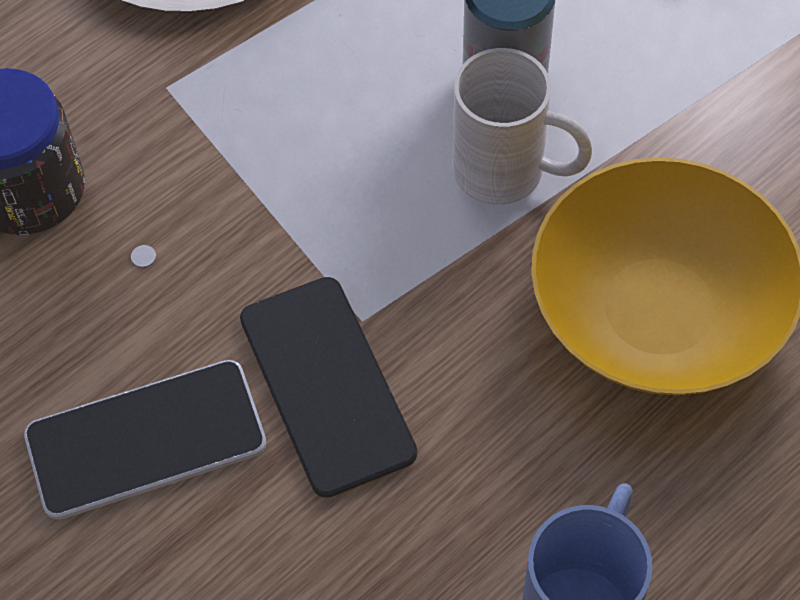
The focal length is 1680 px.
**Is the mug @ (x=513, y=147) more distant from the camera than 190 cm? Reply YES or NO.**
NO

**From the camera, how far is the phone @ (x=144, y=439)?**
approximately 116.7 cm

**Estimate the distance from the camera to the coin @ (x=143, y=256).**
approximately 124.6 cm

